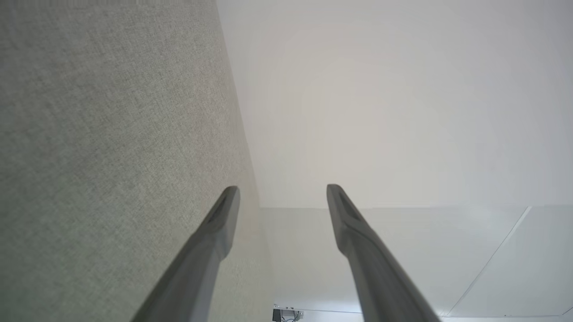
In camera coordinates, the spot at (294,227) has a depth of 897 mm.
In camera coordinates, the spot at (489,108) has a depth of 506 mm.
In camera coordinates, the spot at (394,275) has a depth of 63 mm.
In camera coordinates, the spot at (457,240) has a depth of 780 mm.
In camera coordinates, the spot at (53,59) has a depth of 97 mm.
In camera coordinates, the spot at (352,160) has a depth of 675 mm.
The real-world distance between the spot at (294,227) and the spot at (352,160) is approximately 396 mm.
